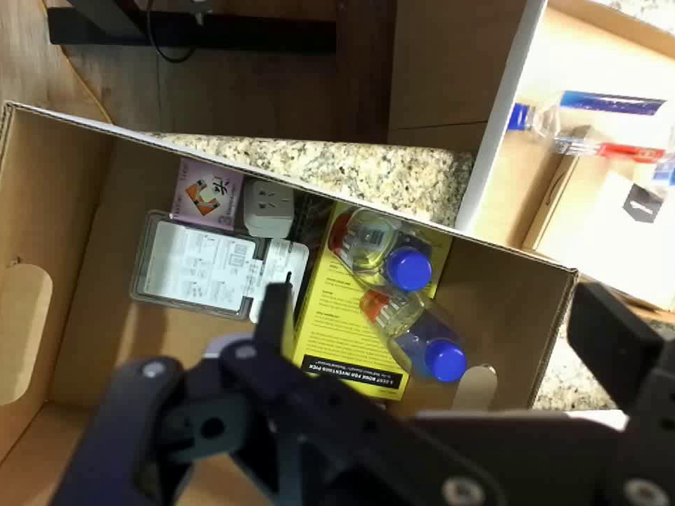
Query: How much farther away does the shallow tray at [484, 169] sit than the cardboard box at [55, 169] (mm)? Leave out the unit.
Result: 239
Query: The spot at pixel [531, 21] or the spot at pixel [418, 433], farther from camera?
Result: spot at pixel [531, 21]
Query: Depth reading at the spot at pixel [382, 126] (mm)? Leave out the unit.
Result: 1455
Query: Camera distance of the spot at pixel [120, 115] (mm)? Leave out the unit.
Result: 1328
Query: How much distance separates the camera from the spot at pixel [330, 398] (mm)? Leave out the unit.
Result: 92
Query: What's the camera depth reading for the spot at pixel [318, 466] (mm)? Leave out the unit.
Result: 101
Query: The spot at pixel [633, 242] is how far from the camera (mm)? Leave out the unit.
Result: 649
